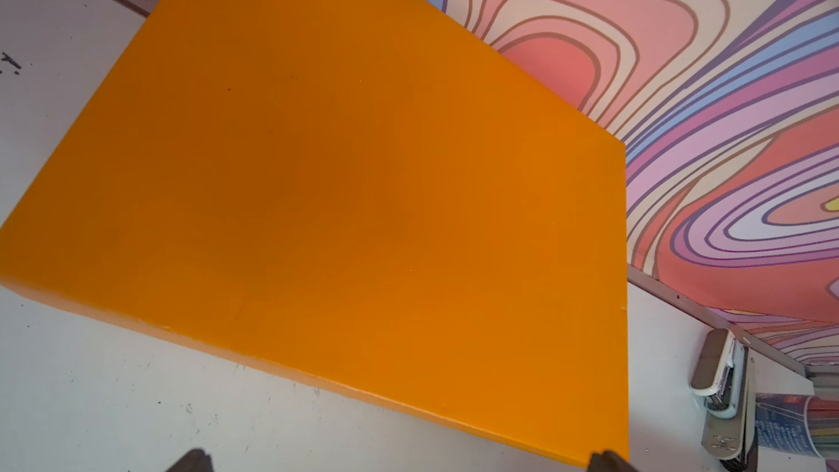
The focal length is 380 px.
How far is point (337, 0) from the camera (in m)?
0.236
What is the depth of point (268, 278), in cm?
17.9
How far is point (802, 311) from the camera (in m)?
0.515
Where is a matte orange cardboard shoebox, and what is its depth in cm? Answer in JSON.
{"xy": [331, 202], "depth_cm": 20.2}
